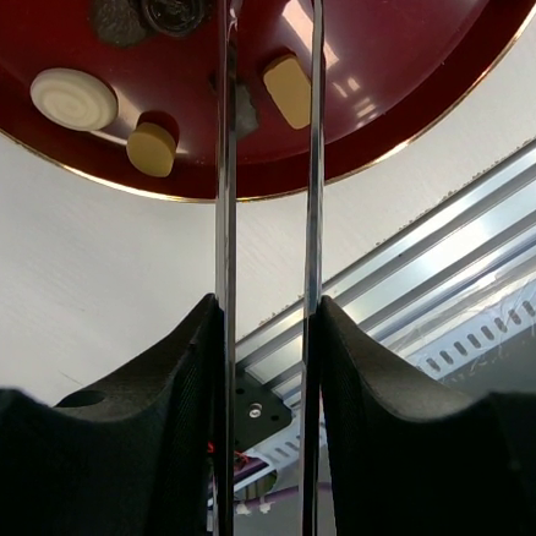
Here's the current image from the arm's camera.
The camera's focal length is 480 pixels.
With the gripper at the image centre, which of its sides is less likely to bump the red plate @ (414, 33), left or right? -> left
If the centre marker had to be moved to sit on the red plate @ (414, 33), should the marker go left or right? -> right
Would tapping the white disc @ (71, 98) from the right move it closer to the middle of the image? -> no
